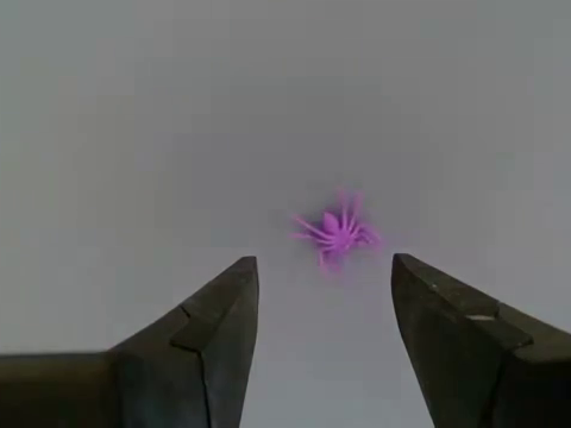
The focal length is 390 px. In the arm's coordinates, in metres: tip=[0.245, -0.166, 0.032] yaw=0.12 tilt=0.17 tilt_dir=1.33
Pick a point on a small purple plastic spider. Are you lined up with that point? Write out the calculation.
Small purple plastic spider: pixel (340, 233)
Spot straight below the gripper: (307, 241)
Error right in the picture ~ 0.012 m
Error up in the picture ~ 0.003 m
Picture right, in the arm's axes = (cos(yaw), sin(yaw)) = (cos(0.12), sin(0.12)) = (0.993, 0.120)
Picture up, in the arm's axes = (-sin(yaw), cos(yaw)) = (-0.120, 0.993)
Move = error right * picture right + error up * picture up = 0.012 * (0.993, 0.120) + 0.003 * (-0.120, 0.993) = (0.012, 0.004) m
Target = tip + move = (0.245, -0.166) + (0.012, 0.004) = (0.257, -0.162) m
Length of the move = sqrt(0.012**2 + 0.004**2) = 0.013 m
Lined up (within 0.02 m)? 0.013 < 0.02, so yes
